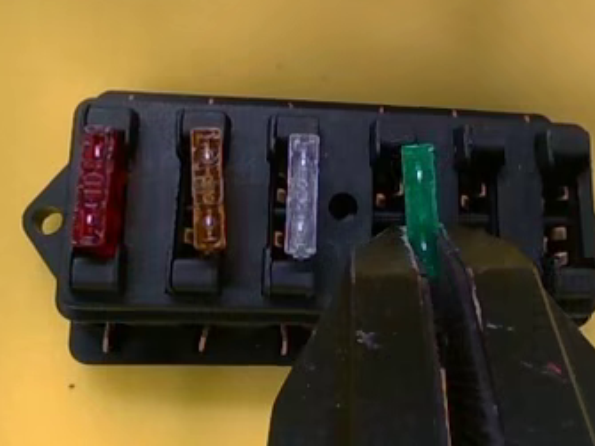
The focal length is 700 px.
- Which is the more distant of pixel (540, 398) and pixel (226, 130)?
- Pixel (226, 130) is the more distant one.
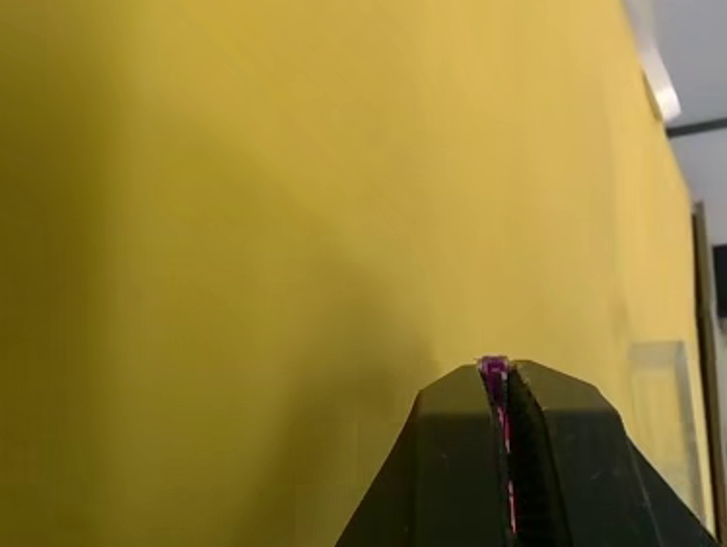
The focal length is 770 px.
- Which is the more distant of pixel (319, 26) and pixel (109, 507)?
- Pixel (319, 26) is the more distant one.
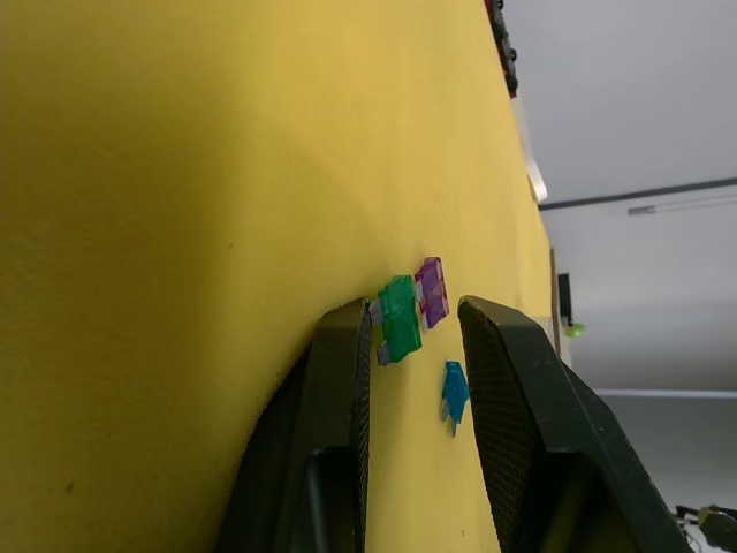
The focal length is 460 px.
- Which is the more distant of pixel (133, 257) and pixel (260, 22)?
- Pixel (260, 22) is the more distant one.
